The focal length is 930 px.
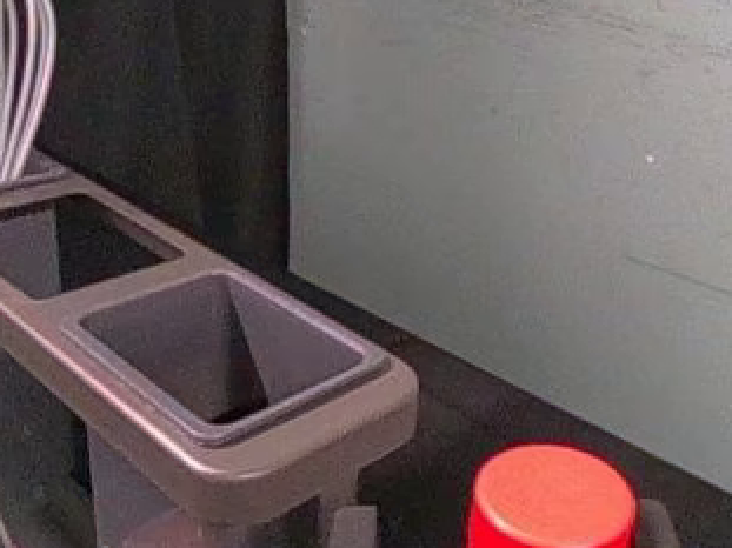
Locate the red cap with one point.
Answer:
[551, 546]

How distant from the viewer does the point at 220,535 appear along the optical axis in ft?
0.671

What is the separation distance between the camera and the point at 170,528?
219 millimetres

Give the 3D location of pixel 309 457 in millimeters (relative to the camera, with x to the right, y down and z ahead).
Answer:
(-11, 37, 192)

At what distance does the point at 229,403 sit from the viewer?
0.268 m

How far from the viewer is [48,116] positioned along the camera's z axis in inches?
37.12

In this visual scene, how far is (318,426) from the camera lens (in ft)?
0.651

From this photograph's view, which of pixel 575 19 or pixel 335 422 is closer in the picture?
pixel 335 422

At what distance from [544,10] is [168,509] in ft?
2.101

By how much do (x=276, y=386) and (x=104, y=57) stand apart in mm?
772

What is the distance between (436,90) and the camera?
2.849 feet

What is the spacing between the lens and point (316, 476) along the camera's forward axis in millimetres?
196

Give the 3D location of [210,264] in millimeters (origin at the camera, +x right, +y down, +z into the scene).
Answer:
(-42, -3, 259)

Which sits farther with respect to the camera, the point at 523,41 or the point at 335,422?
the point at 523,41

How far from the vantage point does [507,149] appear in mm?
835

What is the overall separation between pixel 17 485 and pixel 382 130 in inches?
25.08

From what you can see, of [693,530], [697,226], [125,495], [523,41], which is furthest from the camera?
[523,41]

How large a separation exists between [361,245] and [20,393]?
0.688m
